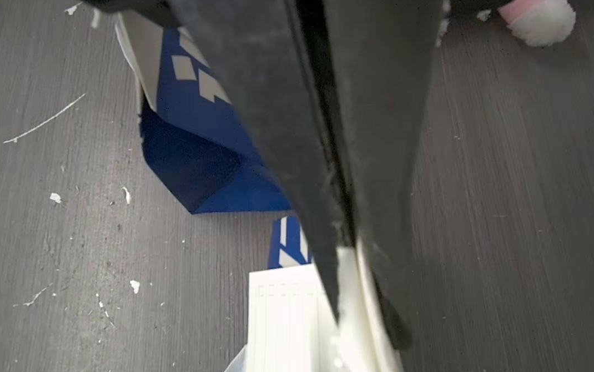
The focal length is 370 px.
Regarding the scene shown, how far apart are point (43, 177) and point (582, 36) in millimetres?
572

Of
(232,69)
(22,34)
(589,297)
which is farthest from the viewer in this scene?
(22,34)

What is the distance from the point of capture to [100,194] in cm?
35.6

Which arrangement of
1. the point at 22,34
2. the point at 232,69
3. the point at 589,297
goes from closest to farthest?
1. the point at 232,69
2. the point at 589,297
3. the point at 22,34

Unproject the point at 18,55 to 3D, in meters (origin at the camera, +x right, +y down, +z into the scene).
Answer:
(-0.272, -0.121, 0.402)

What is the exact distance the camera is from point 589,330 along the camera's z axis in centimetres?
30.2

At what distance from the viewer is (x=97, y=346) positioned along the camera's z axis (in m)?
0.318

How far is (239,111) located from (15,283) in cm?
35.7

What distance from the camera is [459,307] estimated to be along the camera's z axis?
1.027 feet

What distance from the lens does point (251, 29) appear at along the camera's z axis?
61 mm

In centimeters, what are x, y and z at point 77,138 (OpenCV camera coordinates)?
(-20.1, -4.2, 37.3)

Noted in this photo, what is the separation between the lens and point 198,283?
0.329 m

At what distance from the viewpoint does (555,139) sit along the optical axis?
1.165 feet

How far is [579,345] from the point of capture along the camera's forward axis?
0.299 meters

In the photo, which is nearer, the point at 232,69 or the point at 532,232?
the point at 232,69

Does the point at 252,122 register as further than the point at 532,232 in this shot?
No

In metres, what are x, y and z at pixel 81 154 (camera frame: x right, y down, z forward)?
(-0.195, -0.028, 0.368)

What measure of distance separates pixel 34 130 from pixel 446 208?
15.41 inches

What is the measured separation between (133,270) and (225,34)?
0.313 meters

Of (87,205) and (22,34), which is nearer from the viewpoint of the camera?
(87,205)

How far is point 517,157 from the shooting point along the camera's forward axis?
35.1 cm

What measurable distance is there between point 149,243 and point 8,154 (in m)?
0.154

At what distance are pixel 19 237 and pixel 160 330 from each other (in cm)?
14.5
